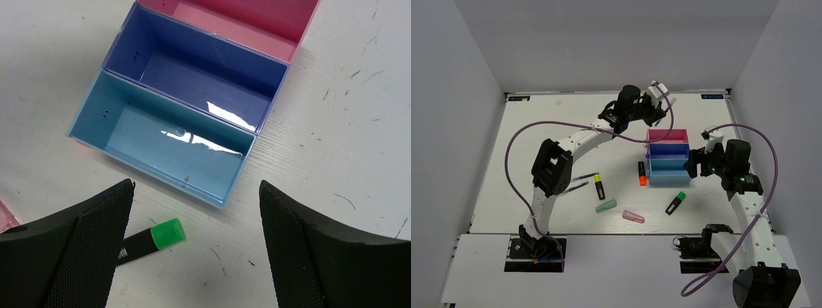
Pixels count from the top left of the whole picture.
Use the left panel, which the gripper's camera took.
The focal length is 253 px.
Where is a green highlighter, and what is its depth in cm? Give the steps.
Position in the image: (151, 241)
Edge pixels: (144, 230), (153, 253)
Size in pixels = sqrt((153 - 144)^2 + (253 - 230)^2) = 25 px
True size ≈ 2.7 cm
Depth = focal length * true size / size in pixels = 253 * 2.7 / 25 = 27.3 cm
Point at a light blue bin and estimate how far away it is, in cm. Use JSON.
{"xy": [167, 145], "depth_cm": 30.3}
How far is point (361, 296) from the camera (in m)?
0.057
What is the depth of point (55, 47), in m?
0.330
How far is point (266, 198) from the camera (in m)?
0.130
